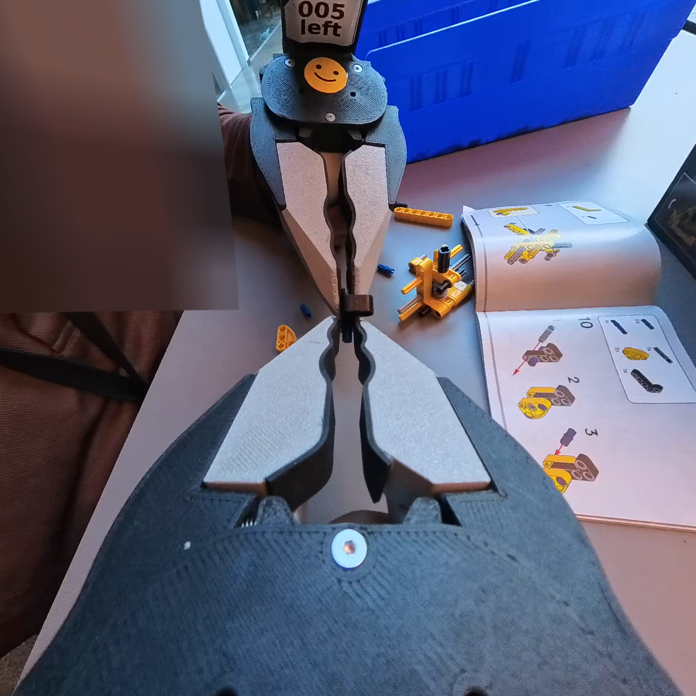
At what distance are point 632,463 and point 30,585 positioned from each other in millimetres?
327

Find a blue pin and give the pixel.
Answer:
(346, 334)

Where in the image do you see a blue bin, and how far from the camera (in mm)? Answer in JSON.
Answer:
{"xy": [508, 75], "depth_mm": 267}

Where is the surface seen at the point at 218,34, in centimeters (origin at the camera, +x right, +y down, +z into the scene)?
(-154.9, -375.2, 350.0)

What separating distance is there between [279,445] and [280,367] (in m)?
0.033

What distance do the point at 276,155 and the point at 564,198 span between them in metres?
0.242

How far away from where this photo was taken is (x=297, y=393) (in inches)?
3.48

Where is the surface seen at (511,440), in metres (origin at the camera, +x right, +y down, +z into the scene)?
(0.042, 0.024, 0.074)

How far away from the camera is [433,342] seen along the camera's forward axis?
198mm

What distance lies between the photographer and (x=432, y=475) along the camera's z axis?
0.216 ft

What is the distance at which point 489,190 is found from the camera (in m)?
0.277

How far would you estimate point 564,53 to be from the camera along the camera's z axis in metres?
0.257

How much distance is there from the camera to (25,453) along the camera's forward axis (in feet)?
0.542

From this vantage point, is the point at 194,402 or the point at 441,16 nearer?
the point at 194,402

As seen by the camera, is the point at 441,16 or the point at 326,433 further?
the point at 441,16

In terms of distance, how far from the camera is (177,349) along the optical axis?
0.796 feet

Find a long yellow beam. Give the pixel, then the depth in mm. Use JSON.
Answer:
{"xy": [423, 216], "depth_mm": 262}

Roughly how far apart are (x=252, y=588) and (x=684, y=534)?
0.583 feet

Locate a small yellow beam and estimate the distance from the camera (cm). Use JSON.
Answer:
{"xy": [285, 335], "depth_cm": 21.7}

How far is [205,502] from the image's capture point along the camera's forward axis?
0.198 feet

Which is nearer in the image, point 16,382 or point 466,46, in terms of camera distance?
point 16,382

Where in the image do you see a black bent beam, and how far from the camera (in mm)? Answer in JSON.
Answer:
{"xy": [357, 304], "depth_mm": 140}
